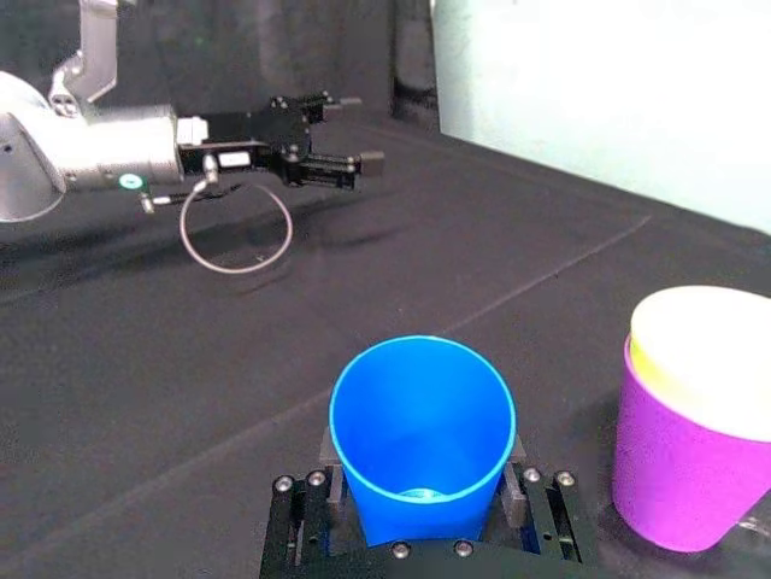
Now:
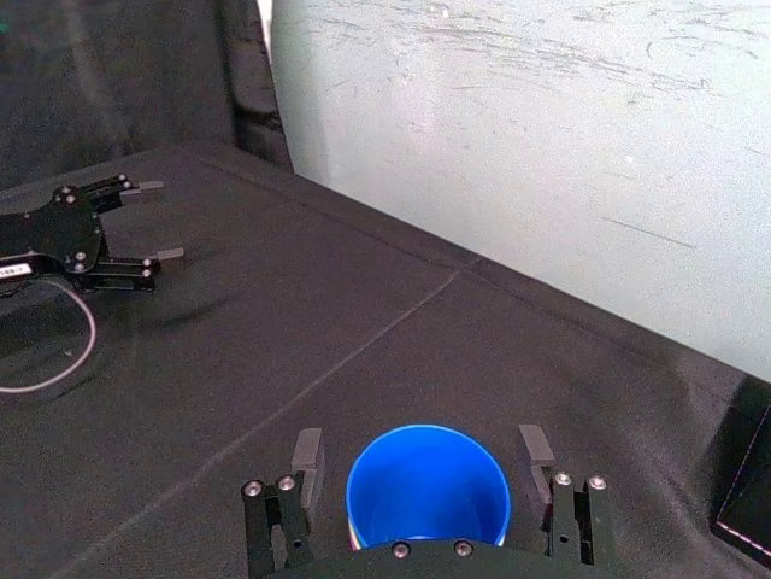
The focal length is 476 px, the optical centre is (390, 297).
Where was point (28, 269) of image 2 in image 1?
[247, 160]
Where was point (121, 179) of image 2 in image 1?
[324, 94]
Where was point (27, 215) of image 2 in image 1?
[249, 114]
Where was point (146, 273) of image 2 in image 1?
[350, 169]
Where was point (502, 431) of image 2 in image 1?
hidden
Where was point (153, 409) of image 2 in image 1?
[341, 307]
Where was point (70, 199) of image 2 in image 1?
[284, 106]
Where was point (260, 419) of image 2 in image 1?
[449, 323]
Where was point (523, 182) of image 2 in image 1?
[705, 155]
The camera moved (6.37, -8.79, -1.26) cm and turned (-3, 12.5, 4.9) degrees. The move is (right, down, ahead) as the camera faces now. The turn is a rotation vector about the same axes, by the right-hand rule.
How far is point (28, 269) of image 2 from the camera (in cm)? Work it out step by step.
Same point in image 1: (247, 160)
Lens distortion: small
Corrected for the turn = (247, 160) rotated by (3, -12.5, -4.9) degrees = (106, 136)
Parallax in y = 136 - 269 = -133 px
Pixels from centre = 136 - 297 = -161 px
Depth = (focal length * move down - pixels from centre * move ahead) / parallax = (476 * (-8.79) - (-161) * (-1.26)) / (-133) = (-4184.04 - 202.86) / (-133) = -4386.9 / (-133) = 33.0 cm
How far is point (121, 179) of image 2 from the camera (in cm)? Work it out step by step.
Same point in image 1: (324, 94)
Lens distortion: small
Corrected for the turn = (324, 94) rotated by (3, -12.5, -4.9) degrees = (190, 62)
Parallax in y = 62 - 179 = -117 px
Pixels from centre = 62 - 297 = -235 px
Depth = (focal length * move down - pixels from centre * move ahead) / parallax = (476 * (-8.79) - (-235) * (-1.26)) / (-117) = (-4184.04 - 296.1) / (-117) = -4480.14 / (-117) = 38.3 cm
